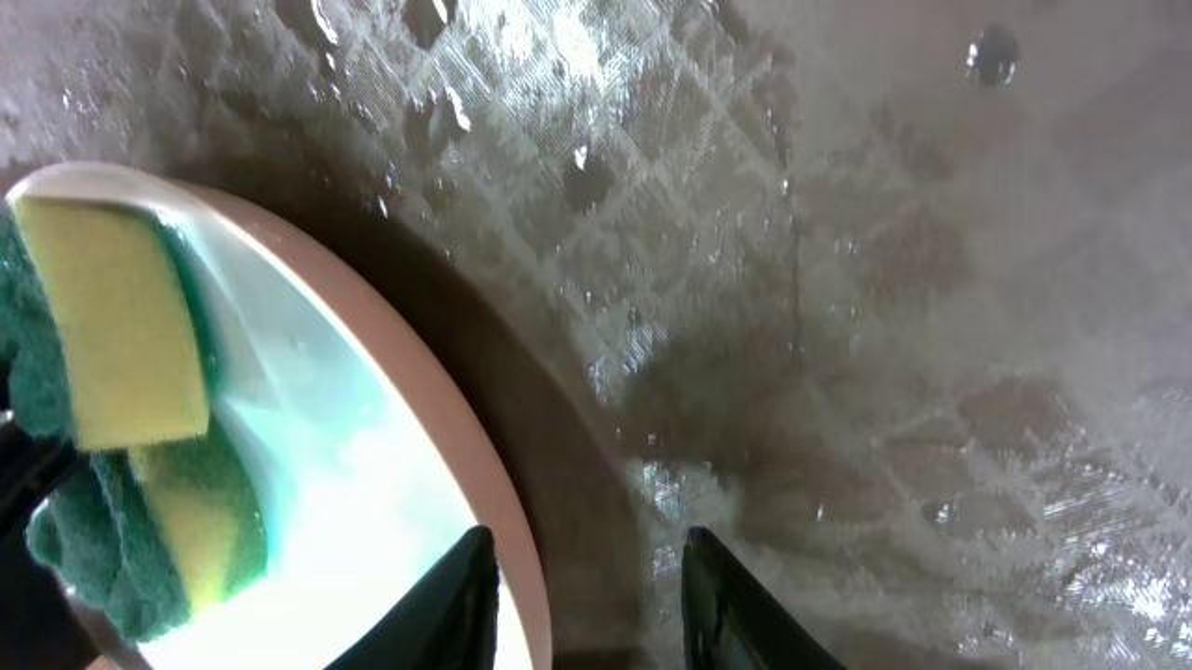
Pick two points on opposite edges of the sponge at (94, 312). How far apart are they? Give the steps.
Actual span ≈ 5.3 cm
Edge pixels: (74, 203), (120, 447)
Span in pixels = √((120 − 74)² + (447 − 203)²) = 248 px
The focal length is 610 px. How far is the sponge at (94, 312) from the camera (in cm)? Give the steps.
Depth = focal length × actual span ÷ span in pixels = 610 × 5.3 ÷ 248 = 13.0 cm
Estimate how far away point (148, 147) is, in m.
0.136
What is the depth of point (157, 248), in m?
0.133
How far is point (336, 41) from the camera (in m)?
0.102
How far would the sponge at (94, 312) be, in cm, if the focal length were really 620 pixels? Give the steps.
Depth = focal length × actual span ÷ span in pixels = 620 × 5.3 ÷ 248 = 13.2 cm
